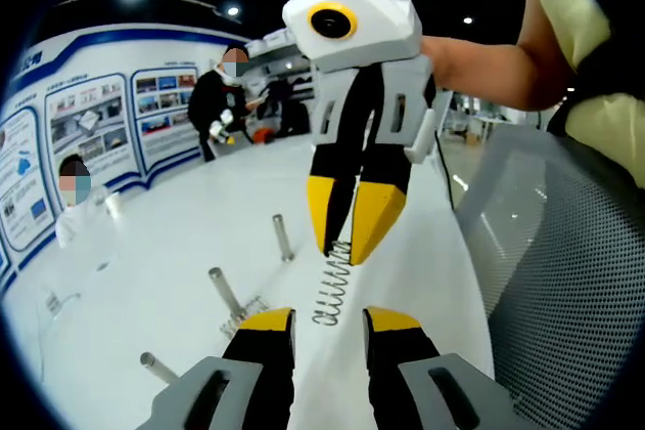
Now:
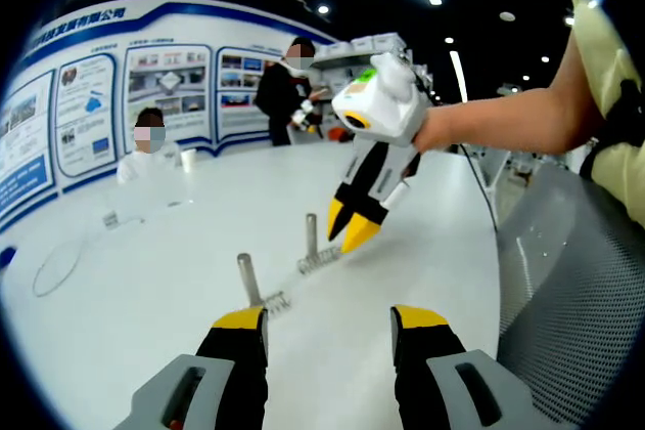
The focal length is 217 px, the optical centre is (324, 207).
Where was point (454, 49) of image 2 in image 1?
hidden
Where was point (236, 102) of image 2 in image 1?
[157, 127]
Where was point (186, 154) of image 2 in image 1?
[110, 199]
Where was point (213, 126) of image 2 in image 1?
[139, 158]
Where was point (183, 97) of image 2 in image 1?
[104, 135]
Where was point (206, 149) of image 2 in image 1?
[138, 184]
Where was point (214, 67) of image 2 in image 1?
[129, 94]
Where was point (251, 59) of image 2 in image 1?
[166, 78]
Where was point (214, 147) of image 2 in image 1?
[144, 180]
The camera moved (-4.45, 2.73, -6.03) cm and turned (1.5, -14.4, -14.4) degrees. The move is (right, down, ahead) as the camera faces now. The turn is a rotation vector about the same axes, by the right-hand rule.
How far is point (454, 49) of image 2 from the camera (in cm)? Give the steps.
In image 1: hidden, so can't triangulate
Estimated depth: about 286.4 cm
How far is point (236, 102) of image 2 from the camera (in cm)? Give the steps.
In image 1: (157, 127)
Lens distortion: too large to triangulate
Estimated depth: about 211.1 cm
